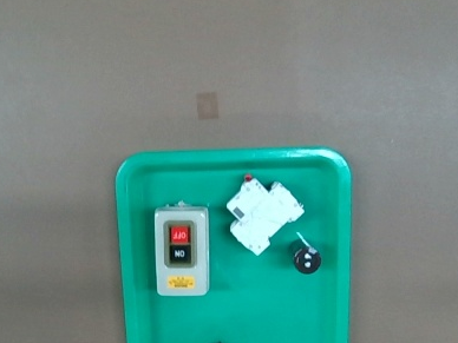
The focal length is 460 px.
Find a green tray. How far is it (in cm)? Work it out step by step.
Position in the image: (277, 320)
Endpoints: (123, 286), (348, 283)
Span in the image = sqrt((348 - 123)**2 + (286 - 283)**2) = 225 px
Actual span ~ 26.6 cm
Distance from the camera = focal length * actual span / span in the image = 460 * 26.6 / 225 = 54.4 cm
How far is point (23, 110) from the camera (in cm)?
53.5
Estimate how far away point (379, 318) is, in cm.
56.8
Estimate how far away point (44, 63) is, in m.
0.53
